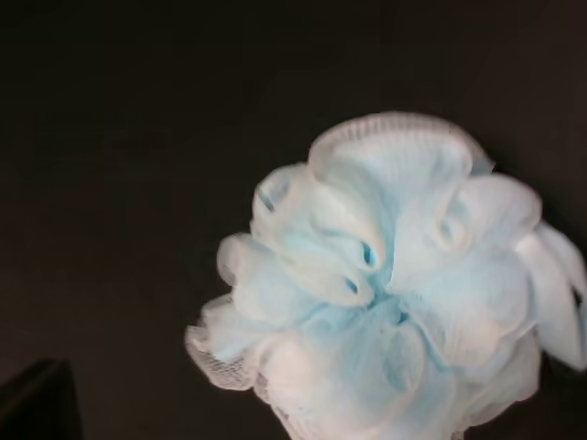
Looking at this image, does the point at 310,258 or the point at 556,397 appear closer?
the point at 310,258

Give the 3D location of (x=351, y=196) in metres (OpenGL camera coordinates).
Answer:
(0.021, 0.008, -0.233)

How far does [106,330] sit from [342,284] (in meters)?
0.158

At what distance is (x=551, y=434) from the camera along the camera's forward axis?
12.79 inches

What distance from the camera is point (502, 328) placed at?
9.65 inches

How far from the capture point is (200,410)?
33.9 cm

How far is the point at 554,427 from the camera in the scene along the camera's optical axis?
325mm

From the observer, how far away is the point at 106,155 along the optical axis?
1.153ft

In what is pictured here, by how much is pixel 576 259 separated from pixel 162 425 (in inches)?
8.52

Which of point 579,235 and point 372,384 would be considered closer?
point 372,384

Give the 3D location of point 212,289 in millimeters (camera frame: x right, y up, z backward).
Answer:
(-42, -36, -343)

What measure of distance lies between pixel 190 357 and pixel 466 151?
179 millimetres

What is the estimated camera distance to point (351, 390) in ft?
0.812

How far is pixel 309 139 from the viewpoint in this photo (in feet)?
1.132

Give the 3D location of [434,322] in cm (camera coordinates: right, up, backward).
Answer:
(5.2, -3.8, -24.2)

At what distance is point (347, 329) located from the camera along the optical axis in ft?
0.807

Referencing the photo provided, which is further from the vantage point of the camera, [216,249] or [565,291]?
[216,249]

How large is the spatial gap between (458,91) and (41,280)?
23.9 cm

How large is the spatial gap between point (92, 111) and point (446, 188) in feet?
0.663

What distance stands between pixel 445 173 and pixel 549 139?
120mm

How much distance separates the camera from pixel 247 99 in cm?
34.8
